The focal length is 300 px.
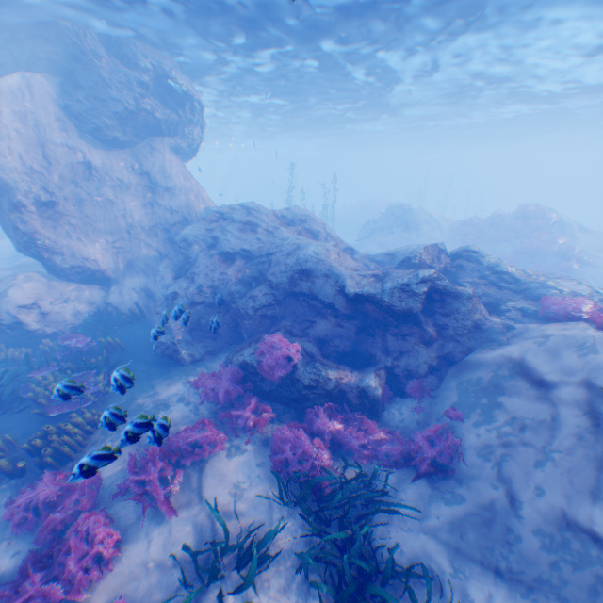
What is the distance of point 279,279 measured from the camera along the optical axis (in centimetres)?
1045

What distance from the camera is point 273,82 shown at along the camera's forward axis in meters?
19.7

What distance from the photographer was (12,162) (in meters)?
10.9

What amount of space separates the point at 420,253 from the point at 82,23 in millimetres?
16468

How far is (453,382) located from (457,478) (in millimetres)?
2456

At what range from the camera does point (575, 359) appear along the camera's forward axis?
636 cm

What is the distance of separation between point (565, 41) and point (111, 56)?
21.6 meters

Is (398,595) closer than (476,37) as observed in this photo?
Yes

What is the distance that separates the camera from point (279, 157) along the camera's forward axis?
223 feet

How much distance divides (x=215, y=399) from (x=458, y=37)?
1892 centimetres

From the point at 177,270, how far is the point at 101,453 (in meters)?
8.99

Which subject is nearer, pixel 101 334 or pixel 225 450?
pixel 225 450

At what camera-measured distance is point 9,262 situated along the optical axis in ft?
75.4

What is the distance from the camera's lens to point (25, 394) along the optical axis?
8586 mm

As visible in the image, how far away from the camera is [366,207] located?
42188 mm

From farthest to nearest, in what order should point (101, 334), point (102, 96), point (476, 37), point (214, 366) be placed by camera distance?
point (476, 37), point (102, 96), point (101, 334), point (214, 366)

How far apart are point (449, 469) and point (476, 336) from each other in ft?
12.5

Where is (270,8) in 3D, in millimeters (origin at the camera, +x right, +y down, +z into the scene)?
(-1177, -11278, 11586)

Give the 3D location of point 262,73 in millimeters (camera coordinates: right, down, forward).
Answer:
(-2361, -13738, 18203)

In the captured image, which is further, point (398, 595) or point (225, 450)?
point (225, 450)

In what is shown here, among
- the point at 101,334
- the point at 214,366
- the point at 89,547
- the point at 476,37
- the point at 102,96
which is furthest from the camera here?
the point at 476,37

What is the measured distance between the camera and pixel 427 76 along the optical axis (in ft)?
63.2

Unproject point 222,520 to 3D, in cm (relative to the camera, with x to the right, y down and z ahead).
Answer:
(-151, 421, 579)
